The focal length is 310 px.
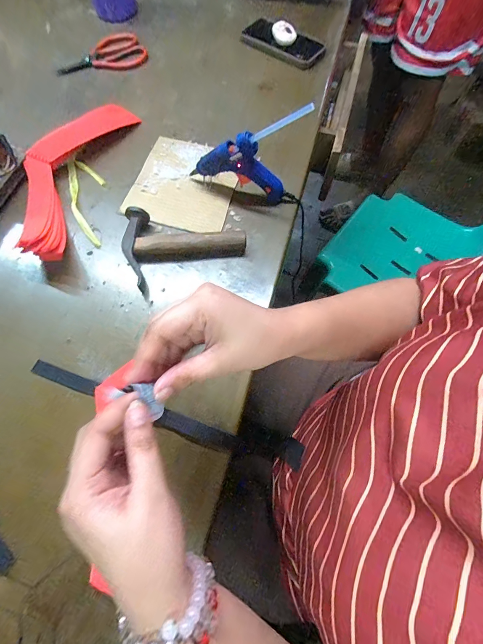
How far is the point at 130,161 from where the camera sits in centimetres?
50.3

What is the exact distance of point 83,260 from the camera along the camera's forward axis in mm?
433

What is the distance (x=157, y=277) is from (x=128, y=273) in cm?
4.1

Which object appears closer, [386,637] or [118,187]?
[386,637]

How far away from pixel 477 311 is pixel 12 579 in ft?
1.543

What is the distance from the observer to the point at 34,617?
11.17 inches

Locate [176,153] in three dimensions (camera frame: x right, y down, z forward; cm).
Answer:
(-10.6, -27.8, 50.7)

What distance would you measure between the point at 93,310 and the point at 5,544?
0.848ft

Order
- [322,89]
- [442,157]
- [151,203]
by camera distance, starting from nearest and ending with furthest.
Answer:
[151,203] < [322,89] < [442,157]

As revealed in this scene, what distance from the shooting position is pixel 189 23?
741 millimetres

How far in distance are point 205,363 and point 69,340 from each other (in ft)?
0.852

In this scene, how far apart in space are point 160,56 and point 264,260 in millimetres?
703

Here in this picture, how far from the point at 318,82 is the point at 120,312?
0.621m

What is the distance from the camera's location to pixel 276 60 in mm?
623

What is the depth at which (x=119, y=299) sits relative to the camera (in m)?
0.412

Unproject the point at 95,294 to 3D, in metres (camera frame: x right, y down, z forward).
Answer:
(-0.196, -0.037, 0.415)

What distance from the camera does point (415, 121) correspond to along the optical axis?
1.386m

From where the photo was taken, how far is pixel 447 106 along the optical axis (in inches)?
53.22

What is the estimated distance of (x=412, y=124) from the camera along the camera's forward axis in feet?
4.573

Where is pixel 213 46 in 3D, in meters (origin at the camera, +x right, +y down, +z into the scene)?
(-0.068, -0.683, 0.765)

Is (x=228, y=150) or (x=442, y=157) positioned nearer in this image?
(x=228, y=150)

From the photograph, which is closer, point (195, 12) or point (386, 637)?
point (386, 637)

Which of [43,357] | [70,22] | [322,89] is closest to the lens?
[43,357]
